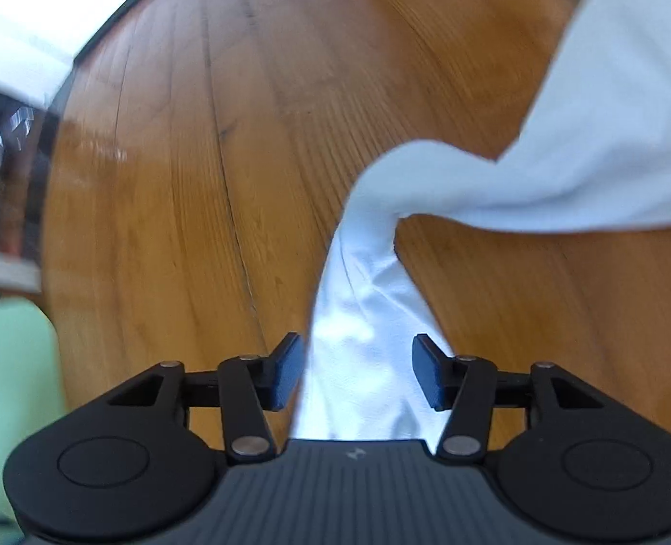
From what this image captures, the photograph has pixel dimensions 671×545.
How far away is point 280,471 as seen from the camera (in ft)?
0.179

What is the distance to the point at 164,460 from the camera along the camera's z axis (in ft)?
0.175

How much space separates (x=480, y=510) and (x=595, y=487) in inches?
0.89

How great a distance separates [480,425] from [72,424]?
0.298 feet

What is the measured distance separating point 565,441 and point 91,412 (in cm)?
10.3

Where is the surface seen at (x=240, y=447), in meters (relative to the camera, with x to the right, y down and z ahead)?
(-0.019, 0.034, 0.062)

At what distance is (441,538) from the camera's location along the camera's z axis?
39 mm

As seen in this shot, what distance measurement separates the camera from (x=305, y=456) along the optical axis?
5.9 cm

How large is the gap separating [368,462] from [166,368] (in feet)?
0.218

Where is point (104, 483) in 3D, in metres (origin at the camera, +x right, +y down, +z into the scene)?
(-0.042, 0.037, 0.045)

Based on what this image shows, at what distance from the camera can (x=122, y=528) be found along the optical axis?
0.037m

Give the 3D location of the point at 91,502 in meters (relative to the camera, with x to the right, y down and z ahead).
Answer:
(-0.042, 0.039, 0.040)

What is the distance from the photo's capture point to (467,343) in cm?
19.0

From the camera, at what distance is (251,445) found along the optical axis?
0.063 meters

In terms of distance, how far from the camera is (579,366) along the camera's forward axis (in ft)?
0.533

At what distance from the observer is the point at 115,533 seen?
0.036m

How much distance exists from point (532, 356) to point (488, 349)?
27mm
